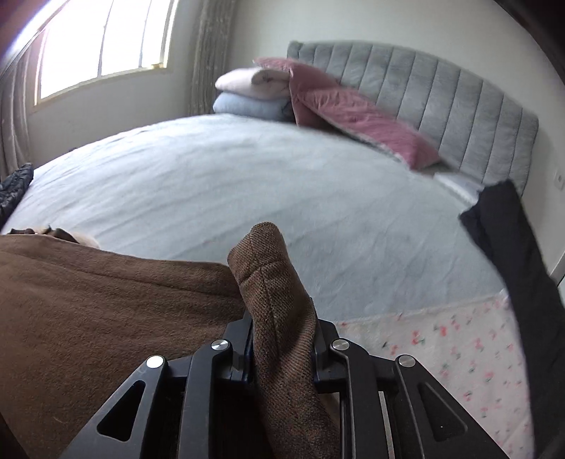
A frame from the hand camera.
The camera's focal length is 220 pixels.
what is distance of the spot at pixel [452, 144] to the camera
about 72.6cm

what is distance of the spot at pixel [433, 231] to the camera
about 32.5cm

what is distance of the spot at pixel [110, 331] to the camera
about 11.0cm

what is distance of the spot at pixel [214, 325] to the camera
about 14.3cm

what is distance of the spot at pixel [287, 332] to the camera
about 8.9cm

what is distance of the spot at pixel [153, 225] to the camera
about 24.8cm

